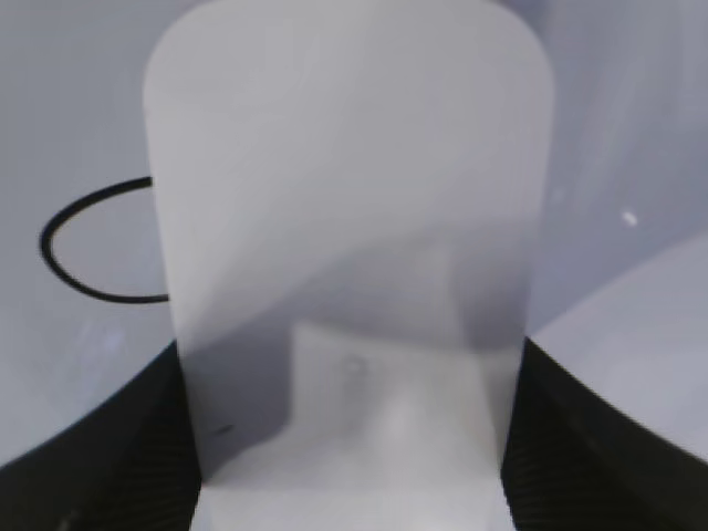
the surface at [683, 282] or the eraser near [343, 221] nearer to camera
the eraser near [343, 221]
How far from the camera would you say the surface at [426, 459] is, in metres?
0.105 m
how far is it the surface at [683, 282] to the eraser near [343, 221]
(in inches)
3.6 in
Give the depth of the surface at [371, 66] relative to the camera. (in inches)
3.1 in
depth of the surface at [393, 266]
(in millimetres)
89 mm
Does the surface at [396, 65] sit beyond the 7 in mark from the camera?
no
